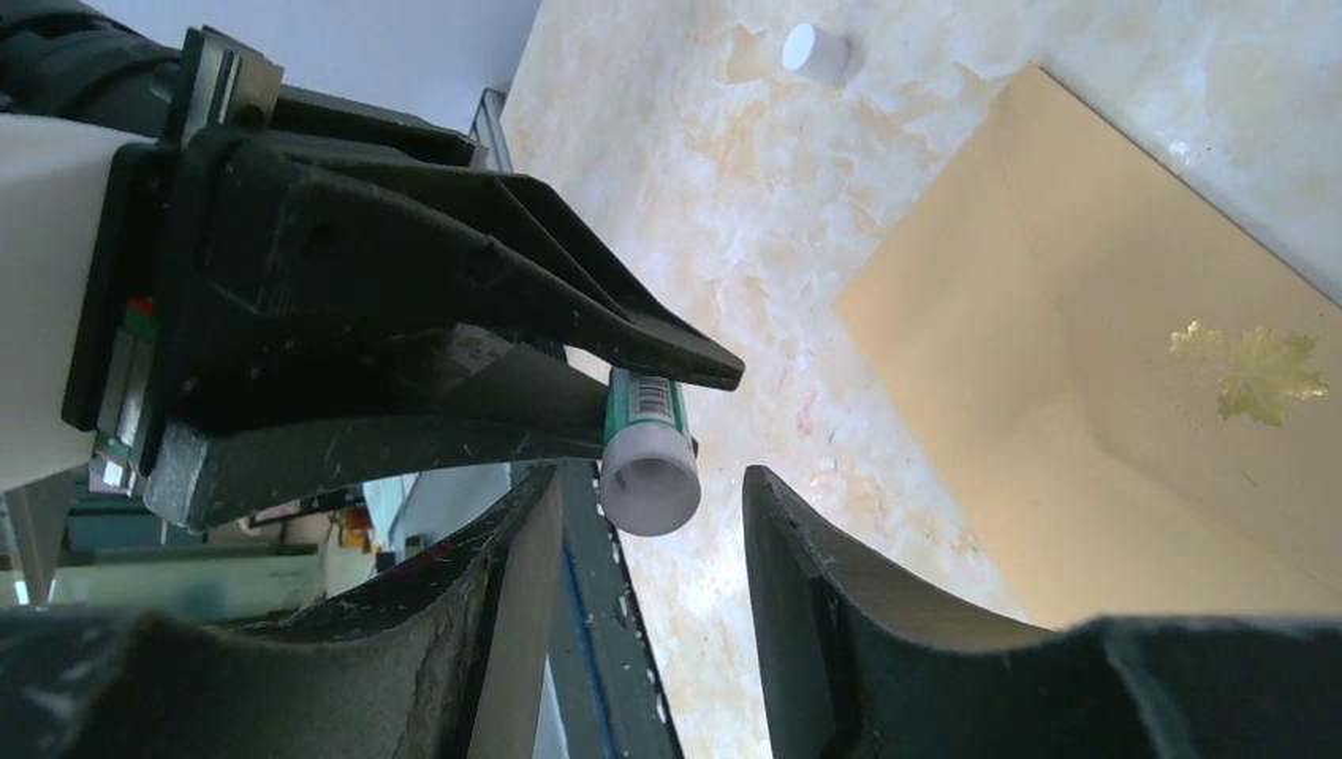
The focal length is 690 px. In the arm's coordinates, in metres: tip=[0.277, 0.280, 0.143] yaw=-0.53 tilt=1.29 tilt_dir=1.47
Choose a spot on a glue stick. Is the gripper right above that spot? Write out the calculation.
Glue stick: pixel (649, 473)
Spot straight below the gripper: (985, 491)
Offset right in the picture ≈ 0.015 m, ignoring height (the point only appears left of the landing spot because of the viewpoint)
Offset up in the picture ≈ 0.000 m
Picture right, in the arm's axes = (cos(yaw), sin(yaw)) = (cos(-0.53), sin(-0.53)) = (0.863, -0.506)
Picture up, in the arm's axes = (-sin(yaw), cos(yaw)) = (0.506, 0.863)
Move = offset right × picture right + offset up × picture up = 0.015 × (0.863, -0.506) + 0.000 × (0.506, 0.863) = (0.013, -0.008) m
New position = tip + move = (0.277, 0.280) + (0.013, -0.008) = (0.290, 0.272) m
Length of the move = √(0.013² + (-0.008)²) = 0.015 m
Lined up (within 0.02 m)? 0.015 < 0.02, so yes
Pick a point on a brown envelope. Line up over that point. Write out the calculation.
Brown envelope: pixel (1138, 457)
Spot straight below the gripper: (985, 491)
Offset right in the picture ≈ 0.047 m
Offset up in the picture ≈ 0.007 m
Picture right, in the arm's axes = (cos(yaw), sin(yaw)) = (cos(-0.53), sin(-0.53)) = (0.863, -0.506)
Picture up, in the arm's axes = (-sin(yaw), cos(yaw)) = (0.506, 0.863)
Move = offset right × picture right + offset up × picture up = 0.047 × (0.863, -0.506) + 0.007 × (0.506, 0.863) = (0.044, -0.018) m
New position = tip + move = (0.277, 0.280) + (0.044, -0.018) = (0.321, 0.262) m
Length of the move = √(0.044² + (-0.018)²) = 0.048 m
Lined up to begin with (within 0.02 m)? 0.048 ≥ 0.02, so no
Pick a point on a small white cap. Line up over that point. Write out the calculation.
Small white cap: pixel (812, 48)
Spot straight below the gripper: (985, 491)
Offset right in the picture ≈ -0.044 m
Offset up in the picture ≈ 0.180 m
Picture right, in the arm's axes = (cos(yaw), sin(yaw)) = (cos(-0.53), sin(-0.53)) = (0.863, -0.506)
Picture up, in the arm's axes = (-sin(yaw), cos(yaw)) = (0.506, 0.863)
Move = offset right × picture right + offset up × picture up = -0.044 × (0.863, -0.506) + 0.180 × (0.506, 0.863) = (0.053, 0.178) m
New position = tip + move = (0.277, 0.280) + (0.053, 0.178) = (0.330, 0.458) m
Length of the move = √(0.053² + 0.178²) = 0.186 m
Lined up to begin with (within 0.02 m)? 0.186 ≥ 0.02, so no
